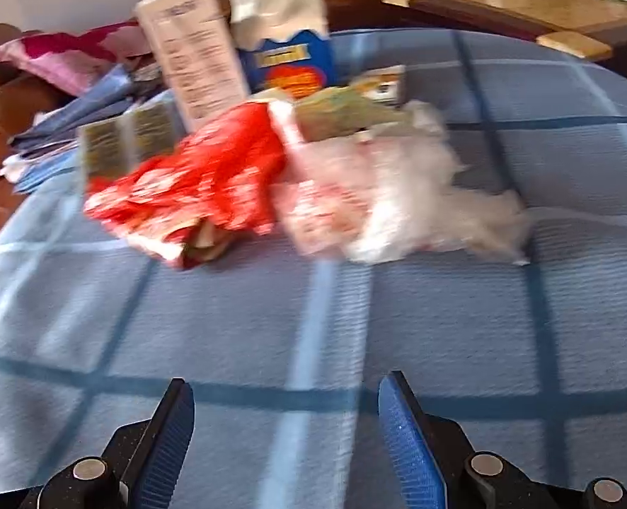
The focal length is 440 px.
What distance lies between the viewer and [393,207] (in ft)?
0.568

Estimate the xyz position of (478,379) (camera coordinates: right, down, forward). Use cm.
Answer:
(6.6, 4.8, 15.9)

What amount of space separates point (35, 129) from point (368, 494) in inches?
44.38

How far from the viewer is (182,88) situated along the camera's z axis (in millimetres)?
297

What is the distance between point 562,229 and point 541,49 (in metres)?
0.257

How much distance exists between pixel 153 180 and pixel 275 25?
16.2 centimetres

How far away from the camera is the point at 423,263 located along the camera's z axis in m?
0.207

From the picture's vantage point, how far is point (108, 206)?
243mm

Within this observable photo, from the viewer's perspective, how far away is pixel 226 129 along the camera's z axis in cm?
22.0

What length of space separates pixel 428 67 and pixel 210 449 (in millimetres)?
347

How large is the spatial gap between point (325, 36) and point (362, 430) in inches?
10.85

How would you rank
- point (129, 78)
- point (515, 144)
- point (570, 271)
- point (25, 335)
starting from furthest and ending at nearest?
point (129, 78), point (515, 144), point (25, 335), point (570, 271)

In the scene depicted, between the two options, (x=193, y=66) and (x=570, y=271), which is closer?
(x=570, y=271)

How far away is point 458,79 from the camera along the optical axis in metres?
0.335

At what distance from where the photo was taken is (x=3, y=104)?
101.6 centimetres

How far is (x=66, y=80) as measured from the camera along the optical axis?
1210 mm

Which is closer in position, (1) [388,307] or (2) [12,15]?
(1) [388,307]

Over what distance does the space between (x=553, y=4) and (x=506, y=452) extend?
1.407 metres

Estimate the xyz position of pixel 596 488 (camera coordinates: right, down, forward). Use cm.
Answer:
(5.6, 4.4, 6.2)

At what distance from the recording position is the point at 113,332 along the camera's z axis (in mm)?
214

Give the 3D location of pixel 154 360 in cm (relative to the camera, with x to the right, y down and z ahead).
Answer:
(-7.6, 5.1, 19.7)

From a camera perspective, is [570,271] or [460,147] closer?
[570,271]

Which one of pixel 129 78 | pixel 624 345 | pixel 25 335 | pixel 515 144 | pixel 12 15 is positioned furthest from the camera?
pixel 12 15
